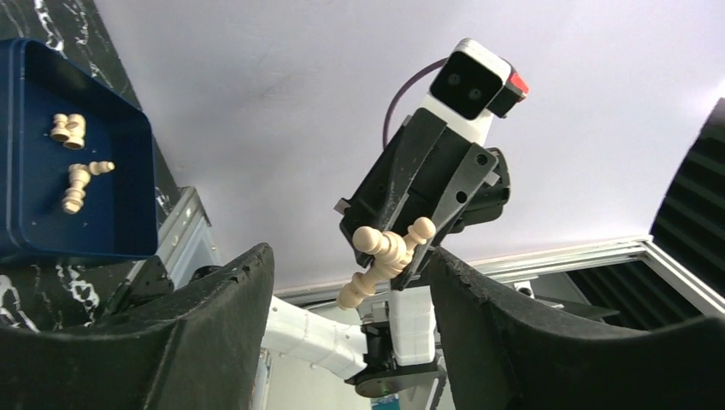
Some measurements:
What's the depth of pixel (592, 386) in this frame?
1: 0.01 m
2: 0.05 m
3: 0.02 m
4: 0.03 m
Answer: 2: 0.05 m
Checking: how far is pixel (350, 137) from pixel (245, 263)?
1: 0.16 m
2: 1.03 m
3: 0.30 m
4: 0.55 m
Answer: 4: 0.55 m
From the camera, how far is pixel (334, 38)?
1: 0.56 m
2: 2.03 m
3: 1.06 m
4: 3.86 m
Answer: 1: 0.56 m
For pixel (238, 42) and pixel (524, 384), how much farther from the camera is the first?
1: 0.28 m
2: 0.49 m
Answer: 2: 0.49 m
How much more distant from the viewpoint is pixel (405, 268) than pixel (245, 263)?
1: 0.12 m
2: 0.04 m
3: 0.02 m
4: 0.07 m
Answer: 4: 0.07 m
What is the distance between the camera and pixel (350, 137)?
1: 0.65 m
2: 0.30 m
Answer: 1: 0.65 m
